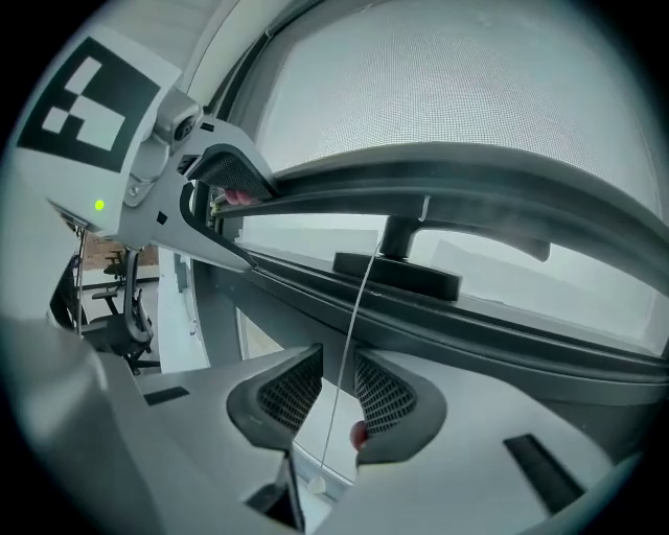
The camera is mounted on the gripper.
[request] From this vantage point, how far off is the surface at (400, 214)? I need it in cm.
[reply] approx. 9.3cm
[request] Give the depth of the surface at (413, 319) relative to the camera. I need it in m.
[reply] approx. 0.097m
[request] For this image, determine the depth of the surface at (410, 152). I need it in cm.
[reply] approx. 7.7cm
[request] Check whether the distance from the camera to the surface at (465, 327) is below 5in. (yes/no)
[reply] yes
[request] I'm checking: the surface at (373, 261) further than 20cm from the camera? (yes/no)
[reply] no
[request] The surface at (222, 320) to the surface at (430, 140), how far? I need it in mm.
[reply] approx. 598mm
